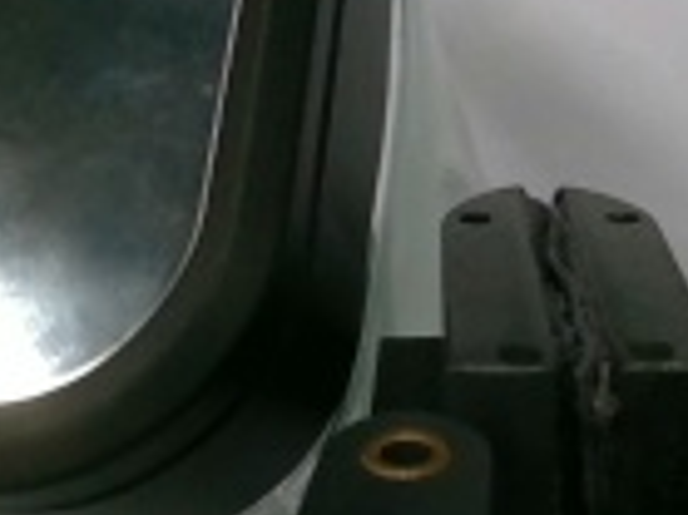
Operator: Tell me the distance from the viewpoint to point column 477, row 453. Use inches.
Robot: I'd estimate 3 in.
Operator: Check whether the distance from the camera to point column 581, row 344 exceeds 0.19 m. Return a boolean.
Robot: false
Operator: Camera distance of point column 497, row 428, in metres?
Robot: 0.08 m from the camera.
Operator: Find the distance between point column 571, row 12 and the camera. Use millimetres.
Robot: Close to 178 mm.
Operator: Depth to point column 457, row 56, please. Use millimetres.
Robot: Point column 457, row 56 sits about 181 mm away.
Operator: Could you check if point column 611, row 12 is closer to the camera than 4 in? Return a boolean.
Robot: false
